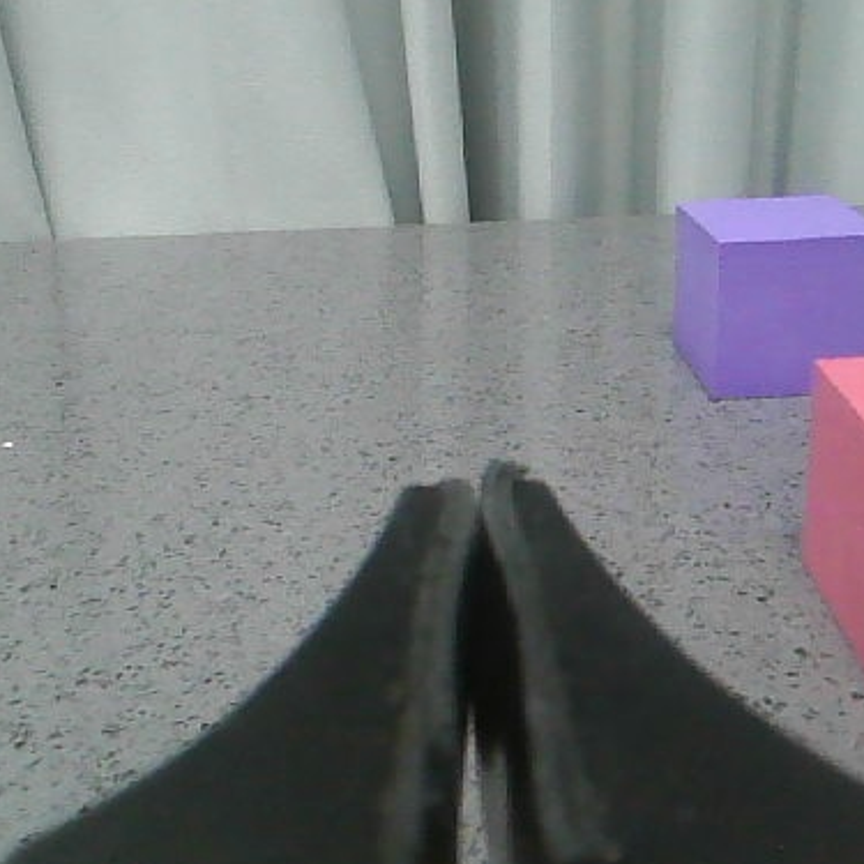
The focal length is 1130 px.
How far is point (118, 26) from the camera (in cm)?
61.9
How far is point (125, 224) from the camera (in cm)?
65.7
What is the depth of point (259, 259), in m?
0.604
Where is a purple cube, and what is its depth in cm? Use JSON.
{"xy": [779, 277], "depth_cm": 39.4}
